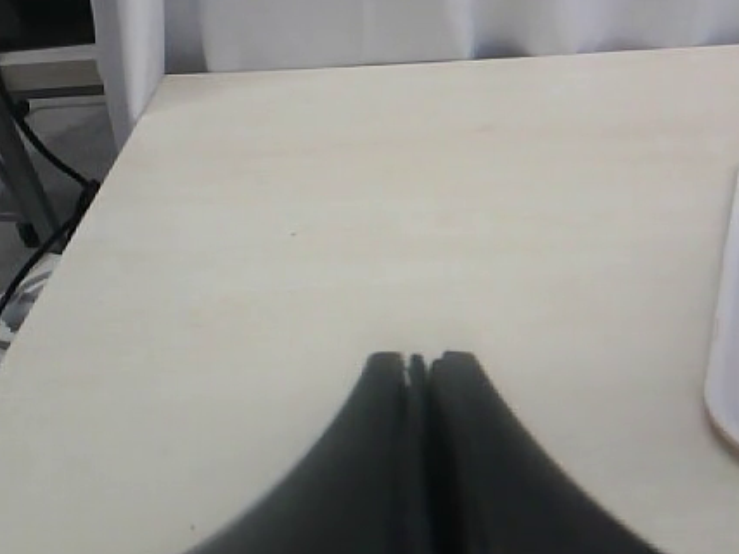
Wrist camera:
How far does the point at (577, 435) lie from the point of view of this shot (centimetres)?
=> Roughly 39.0 cm.
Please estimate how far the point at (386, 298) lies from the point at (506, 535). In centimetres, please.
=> I'd say 41.3 cm.
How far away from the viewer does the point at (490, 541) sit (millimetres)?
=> The point at (490, 541) sits about 72 mm away.
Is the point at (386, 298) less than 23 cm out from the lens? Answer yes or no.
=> No
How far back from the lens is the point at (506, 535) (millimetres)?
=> Estimated at 73 mm.
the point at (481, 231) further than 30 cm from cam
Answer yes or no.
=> Yes
